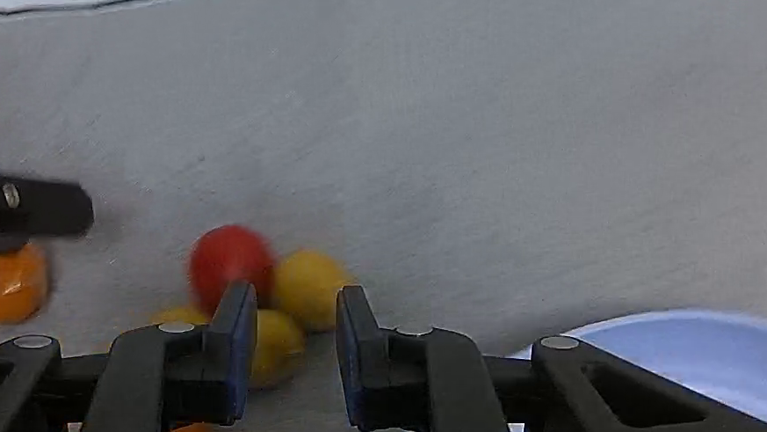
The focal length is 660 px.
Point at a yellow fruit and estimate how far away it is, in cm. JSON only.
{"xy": [310, 280], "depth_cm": 21.4}
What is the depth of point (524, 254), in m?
0.215
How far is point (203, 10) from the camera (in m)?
0.317
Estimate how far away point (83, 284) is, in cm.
25.0
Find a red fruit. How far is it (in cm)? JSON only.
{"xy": [227, 256], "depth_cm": 22.2}
